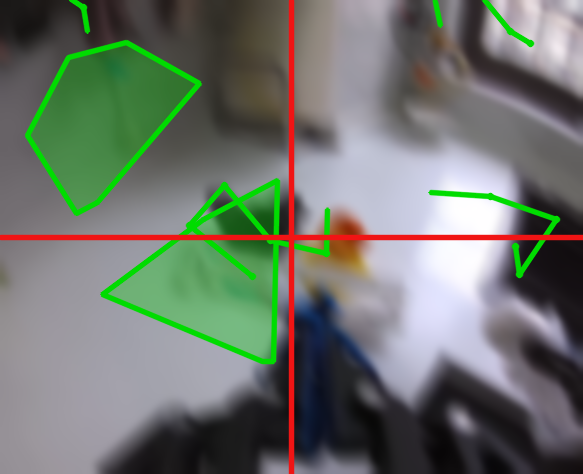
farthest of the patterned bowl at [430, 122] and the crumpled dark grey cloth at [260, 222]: patterned bowl
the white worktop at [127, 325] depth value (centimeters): 27
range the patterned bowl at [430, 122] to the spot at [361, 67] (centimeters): 18
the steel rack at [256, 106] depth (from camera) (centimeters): 51
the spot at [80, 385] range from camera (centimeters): 22
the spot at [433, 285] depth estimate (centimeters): 30
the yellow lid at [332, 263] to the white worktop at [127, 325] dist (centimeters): 24
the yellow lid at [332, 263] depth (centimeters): 31
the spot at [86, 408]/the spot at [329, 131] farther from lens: spot at [329, 131]
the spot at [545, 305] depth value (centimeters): 47
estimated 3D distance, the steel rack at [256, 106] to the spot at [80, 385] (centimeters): 51
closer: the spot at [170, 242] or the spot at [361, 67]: spot at [170, 242]
